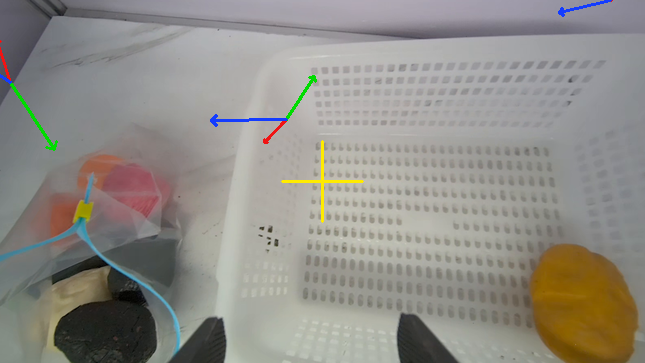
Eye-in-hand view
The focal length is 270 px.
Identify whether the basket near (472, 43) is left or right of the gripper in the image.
Right
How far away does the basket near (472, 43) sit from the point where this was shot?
Roughly 23.5 centimetres
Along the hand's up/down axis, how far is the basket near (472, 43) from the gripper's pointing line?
Up: 7.5 centimetres
